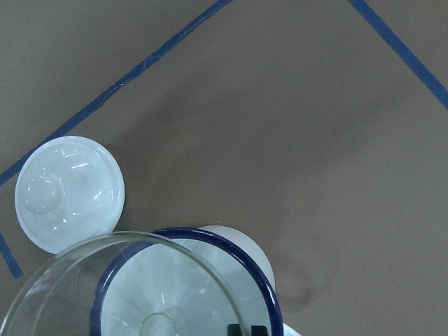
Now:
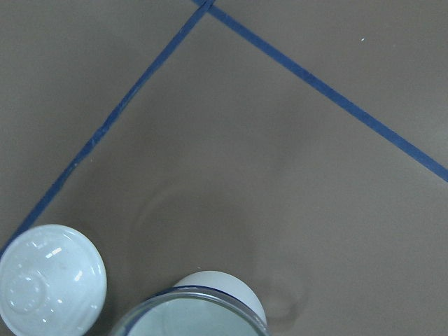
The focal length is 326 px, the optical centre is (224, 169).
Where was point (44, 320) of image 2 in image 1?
[54, 227]
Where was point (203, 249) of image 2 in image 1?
[228, 204]
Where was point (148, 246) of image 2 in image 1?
[173, 185]
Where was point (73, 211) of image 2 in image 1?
[108, 131]
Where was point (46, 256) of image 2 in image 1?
[71, 166]
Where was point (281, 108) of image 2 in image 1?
[356, 74]
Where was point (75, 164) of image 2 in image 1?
[122, 84]
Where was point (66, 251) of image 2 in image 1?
[91, 167]
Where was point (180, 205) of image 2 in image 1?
[216, 152]
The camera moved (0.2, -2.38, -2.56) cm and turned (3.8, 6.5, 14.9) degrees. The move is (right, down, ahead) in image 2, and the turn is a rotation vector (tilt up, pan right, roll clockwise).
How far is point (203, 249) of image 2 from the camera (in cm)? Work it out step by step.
Match in image 1: (228, 204)
Lens distortion: small
Corrected for the turn = (228, 204) rotated by (-3.8, -6.5, -14.9) degrees = (203, 229)
Disparity in y = 229 - 249 = -20 px
Pixels from centre = 229 - 169 = 60 px
Depth = (focal length · move down - pixels from centre · move ahead) / disparity = (326 · (-2.38) - 60 · (-2.56)) / (-20) = (-775.88 - (-153.6)) / (-20) = -622.28 / (-20) = 31.1 cm
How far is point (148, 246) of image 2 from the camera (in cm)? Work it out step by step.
Match in image 1: (173, 185)
Lens distortion: small
Corrected for the turn = (173, 185) rotated by (-3.8, -6.5, -14.9) degrees = (143, 225)
Disparity in y = 225 - 246 = -21 px
Pixels from centre = 225 - 169 = 56 px
Depth = (focal length · move down - pixels from centre · move ahead) / disparity = (326 · (-2.38) - 56 · (-2.56)) / (-21) = (-775.88 - (-143.36)) / (-21) = -632.52 / (-21) = 30.1 cm
